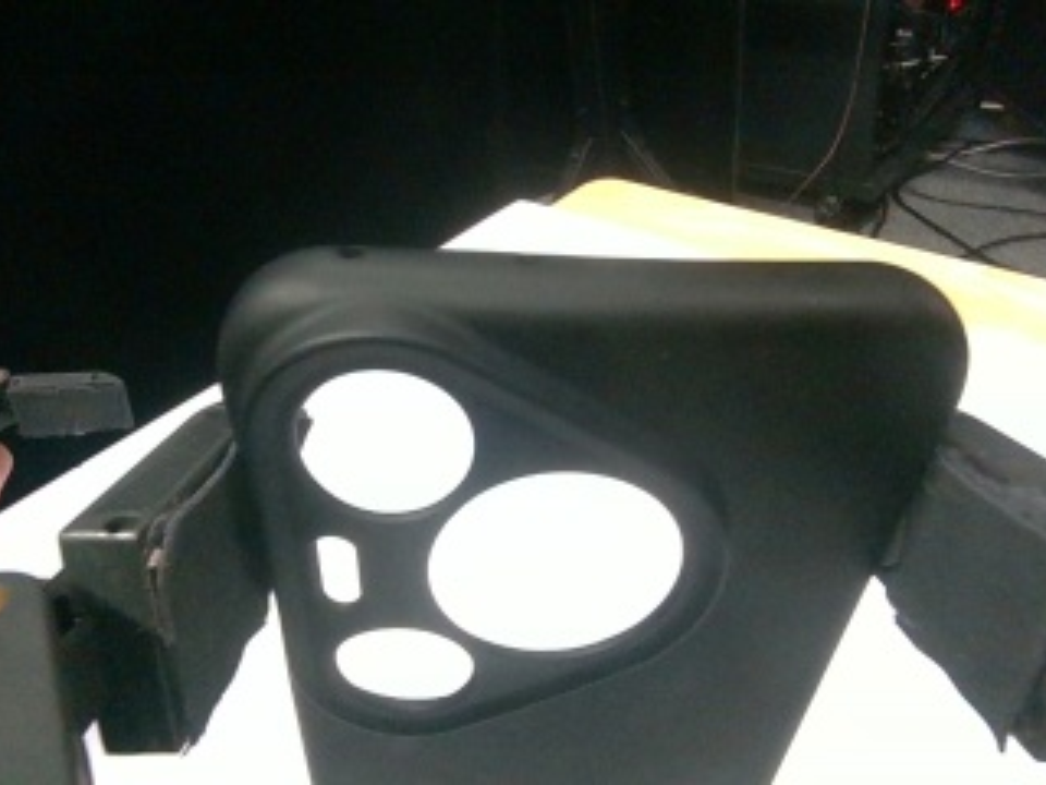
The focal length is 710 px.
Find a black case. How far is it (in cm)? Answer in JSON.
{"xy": [743, 384], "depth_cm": 7.3}
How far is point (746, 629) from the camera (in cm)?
8.8
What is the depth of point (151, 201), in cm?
93.1
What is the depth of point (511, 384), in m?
0.071
